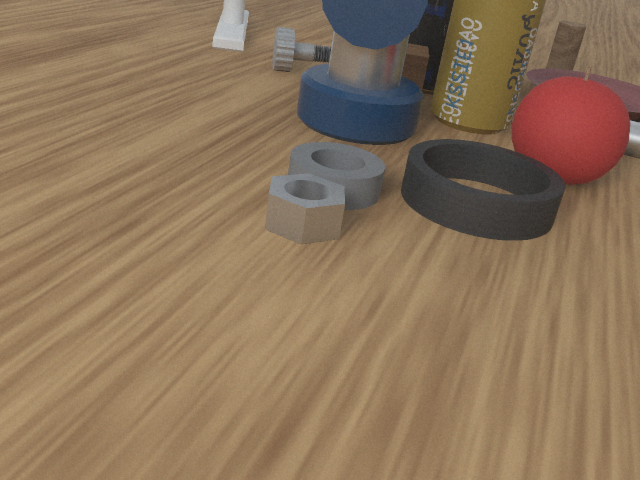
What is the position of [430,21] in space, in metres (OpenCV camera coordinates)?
(0.097, -0.191, 0.603)

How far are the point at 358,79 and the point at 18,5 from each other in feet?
1.424

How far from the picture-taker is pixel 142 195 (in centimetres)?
36.7

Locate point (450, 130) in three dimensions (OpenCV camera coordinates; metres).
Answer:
(0.103, -0.087, 0.546)

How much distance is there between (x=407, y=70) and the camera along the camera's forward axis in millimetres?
570

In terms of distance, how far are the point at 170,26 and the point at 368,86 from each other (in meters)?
0.335

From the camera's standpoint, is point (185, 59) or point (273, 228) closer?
point (273, 228)

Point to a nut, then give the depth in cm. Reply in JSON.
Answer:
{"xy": [303, 213], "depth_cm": 33.6}

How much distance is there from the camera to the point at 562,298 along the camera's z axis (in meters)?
0.333

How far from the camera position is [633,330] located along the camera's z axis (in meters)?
0.316

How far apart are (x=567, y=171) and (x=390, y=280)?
18.6 cm

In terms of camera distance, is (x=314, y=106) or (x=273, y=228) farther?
(x=314, y=106)

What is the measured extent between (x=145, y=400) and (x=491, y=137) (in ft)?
1.290

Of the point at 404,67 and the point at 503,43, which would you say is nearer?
the point at 503,43

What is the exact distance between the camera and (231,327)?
0.901 feet

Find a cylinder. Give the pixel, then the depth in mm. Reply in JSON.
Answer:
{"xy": [566, 45], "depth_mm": 776}

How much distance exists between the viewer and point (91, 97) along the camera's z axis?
495 mm

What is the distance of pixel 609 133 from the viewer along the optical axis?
1.416 feet

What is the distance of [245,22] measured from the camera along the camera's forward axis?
29.38 inches
